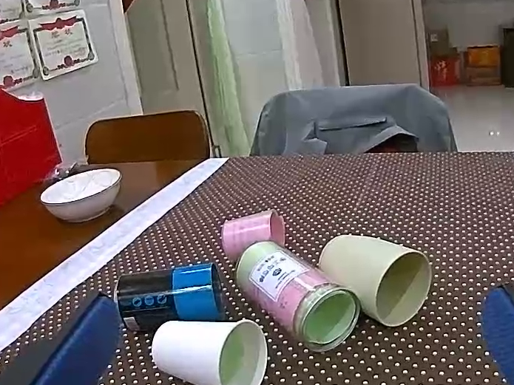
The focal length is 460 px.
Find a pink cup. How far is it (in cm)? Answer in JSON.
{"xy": [253, 230], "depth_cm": 55.5}
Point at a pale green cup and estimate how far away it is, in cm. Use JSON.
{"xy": [377, 277], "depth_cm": 39.8}
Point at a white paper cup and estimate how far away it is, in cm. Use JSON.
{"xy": [211, 357], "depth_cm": 33.4}
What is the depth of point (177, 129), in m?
1.183
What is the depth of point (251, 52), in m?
2.516
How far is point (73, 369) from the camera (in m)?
0.083
